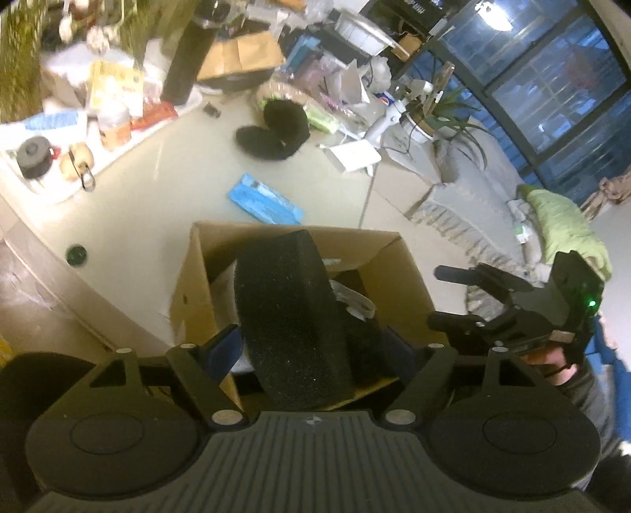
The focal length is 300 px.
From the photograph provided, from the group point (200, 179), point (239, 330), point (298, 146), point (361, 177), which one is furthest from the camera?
point (361, 177)

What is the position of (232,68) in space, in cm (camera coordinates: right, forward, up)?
(-17.3, 51.0, 41.5)

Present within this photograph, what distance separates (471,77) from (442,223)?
4.070 feet

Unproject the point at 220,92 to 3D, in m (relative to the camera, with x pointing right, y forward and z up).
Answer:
(-0.213, 0.568, 0.392)

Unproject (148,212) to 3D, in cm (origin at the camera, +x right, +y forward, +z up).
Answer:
(-23.6, 36.9, 7.2)

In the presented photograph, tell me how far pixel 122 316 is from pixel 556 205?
2.342m

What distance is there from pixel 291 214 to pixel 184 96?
1.099 feet

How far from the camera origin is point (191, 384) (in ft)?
0.239

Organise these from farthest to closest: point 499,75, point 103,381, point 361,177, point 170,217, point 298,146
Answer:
point 499,75 > point 361,177 > point 298,146 > point 170,217 > point 103,381

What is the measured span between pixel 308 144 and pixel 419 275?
0.466 metres

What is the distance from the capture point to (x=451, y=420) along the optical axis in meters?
0.053

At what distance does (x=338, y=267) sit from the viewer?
1.219 feet

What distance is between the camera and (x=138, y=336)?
30.3 cm

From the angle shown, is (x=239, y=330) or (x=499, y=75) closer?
(x=239, y=330)

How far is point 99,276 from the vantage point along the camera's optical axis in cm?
29.2

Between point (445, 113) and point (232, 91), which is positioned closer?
point (232, 91)

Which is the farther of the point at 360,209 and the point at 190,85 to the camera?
the point at 360,209

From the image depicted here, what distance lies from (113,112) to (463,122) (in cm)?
203.2

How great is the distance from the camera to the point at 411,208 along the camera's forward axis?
1.612 m

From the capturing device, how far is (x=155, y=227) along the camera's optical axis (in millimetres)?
367

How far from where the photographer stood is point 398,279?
0.366 meters

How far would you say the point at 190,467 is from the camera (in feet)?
0.138

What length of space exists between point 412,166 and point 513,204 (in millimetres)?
1016
